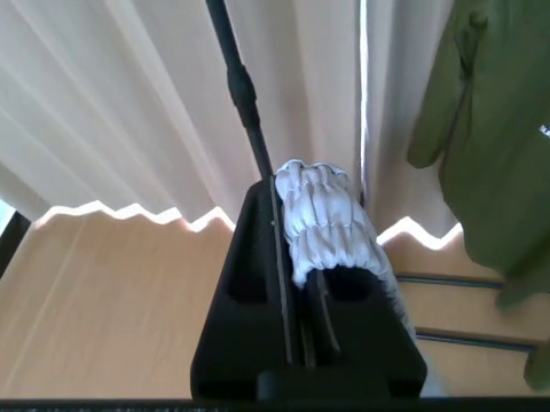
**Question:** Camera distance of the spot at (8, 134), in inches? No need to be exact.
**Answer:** about 43 in

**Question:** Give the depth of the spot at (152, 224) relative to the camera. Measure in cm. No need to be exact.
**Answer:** about 145 cm

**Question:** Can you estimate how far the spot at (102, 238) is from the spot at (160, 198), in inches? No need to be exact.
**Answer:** about 14 in

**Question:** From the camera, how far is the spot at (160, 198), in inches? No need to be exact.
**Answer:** about 53 in

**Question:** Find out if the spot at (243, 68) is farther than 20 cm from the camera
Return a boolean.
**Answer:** true

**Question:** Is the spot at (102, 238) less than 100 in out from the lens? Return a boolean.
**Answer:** true

